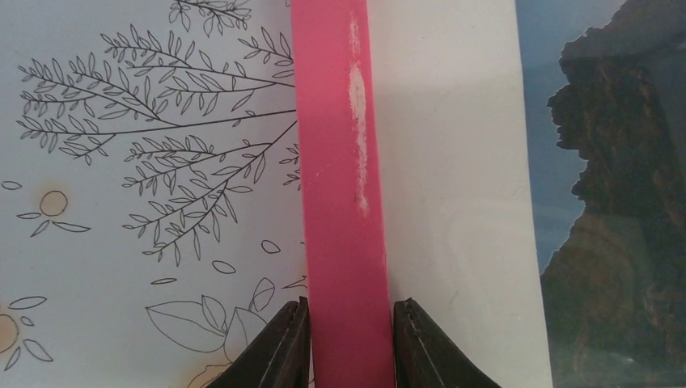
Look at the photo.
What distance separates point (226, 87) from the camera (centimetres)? 11.0
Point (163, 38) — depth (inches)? 4.4
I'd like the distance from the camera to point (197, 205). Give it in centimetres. 10.8
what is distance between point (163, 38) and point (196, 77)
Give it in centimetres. 1.7
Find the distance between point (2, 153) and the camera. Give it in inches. 4.3
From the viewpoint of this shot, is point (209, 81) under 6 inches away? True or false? True.
